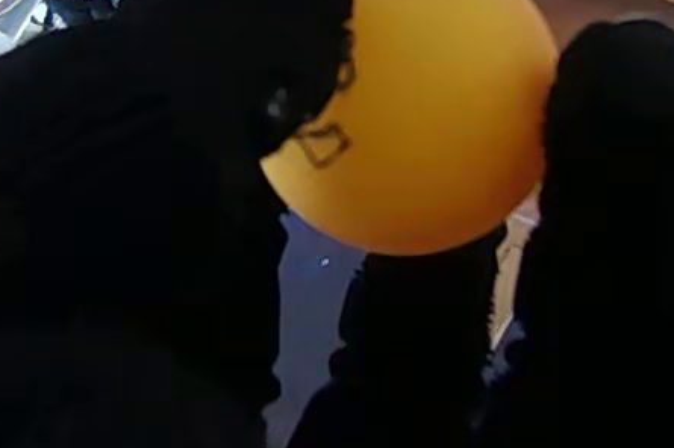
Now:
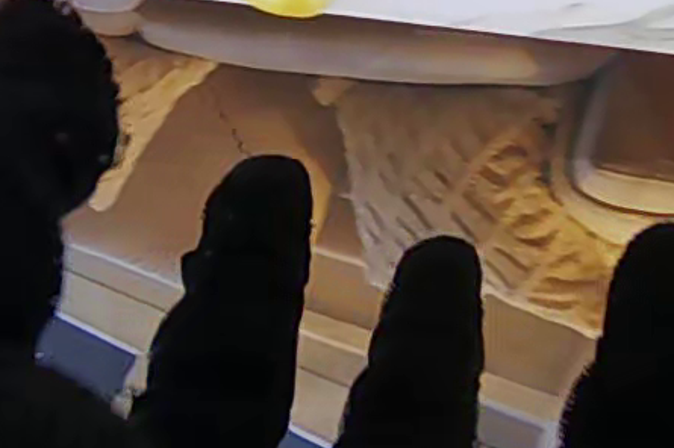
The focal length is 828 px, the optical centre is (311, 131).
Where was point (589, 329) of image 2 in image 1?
out of view
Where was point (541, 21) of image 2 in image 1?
out of view
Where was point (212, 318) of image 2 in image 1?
moved
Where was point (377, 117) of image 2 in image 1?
out of view
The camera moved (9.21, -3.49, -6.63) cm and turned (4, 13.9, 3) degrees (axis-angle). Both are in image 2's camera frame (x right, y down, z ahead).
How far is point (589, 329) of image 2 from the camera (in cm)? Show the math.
In image 1: out of view, so can't triangulate
Depth ≈ 48.1 cm
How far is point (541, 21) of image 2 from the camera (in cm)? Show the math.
In image 1: out of view, so can't triangulate
Depth ≈ 46.8 cm
